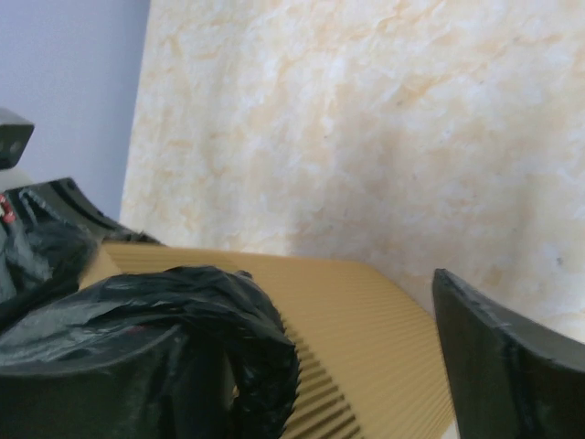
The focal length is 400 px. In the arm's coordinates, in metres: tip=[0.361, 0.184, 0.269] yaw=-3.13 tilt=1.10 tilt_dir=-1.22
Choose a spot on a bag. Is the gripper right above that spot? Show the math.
Bag: at (148, 338)
Going straight down, the gripper lands at: (498, 276)
Error right in the picture ≈ 0.003 m
Error up in the picture ≈ -0.013 m
Picture right, in the arm's axes = (cos(yaw), sin(yaw)) = (cos(-3.13), sin(-3.13)) = (-1.000, -0.012)
Picture up, in the arm's axes = (-sin(yaw), cos(yaw)) = (0.012, -1.000)
Move = error right × picture right + error up × picture up = 0.003 × (-1.000, -0.012) + (-0.013) × (0.012, -1.000) = (-0.003, 0.013) m
Target = tip + move = (0.361, 0.184) + (-0.003, 0.013) = (0.358, 0.197) m
Distance to move = √((-0.003)² + 0.013²) = 0.013 m
Lined up (within 0.02 m)? 0.013 < 0.02, so yes
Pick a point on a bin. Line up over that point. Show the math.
Bin: at (367, 329)
Going straight down, the gripper lands at: (498, 276)
Error right in the picture ≈ -0.069 m
Error up in the picture ≈ -0.040 m
Picture right, in the arm's axes = (cos(yaw), sin(yaw)) = (cos(-3.13), sin(-3.13)) = (-1.000, -0.012)
Picture up, in the arm's axes = (-sin(yaw), cos(yaw)) = (0.012, -1.000)
Move = error right × picture right + error up × picture up = -0.069 × (-1.000, -0.012) + (-0.040) × (0.012, -1.000) = (0.069, 0.041) m
Target = tip + move = (0.361, 0.184) + (0.069, 0.041) = (0.430, 0.225) m
Distance to move = √(0.069² + 0.041²) = 0.080 m
Lined up to begin with (within 0.02 m)? 0.080 ≥ 0.02, so no
